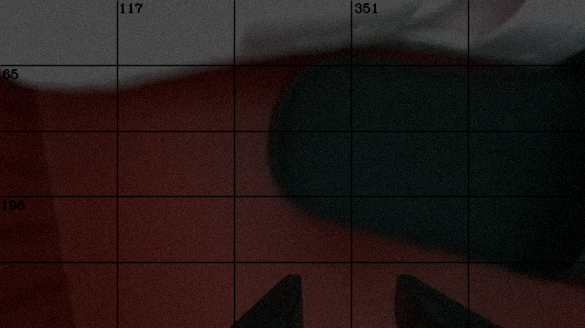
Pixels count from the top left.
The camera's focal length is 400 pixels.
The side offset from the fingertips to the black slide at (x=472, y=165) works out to two inches right.
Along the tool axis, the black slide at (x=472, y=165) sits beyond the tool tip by three inches.
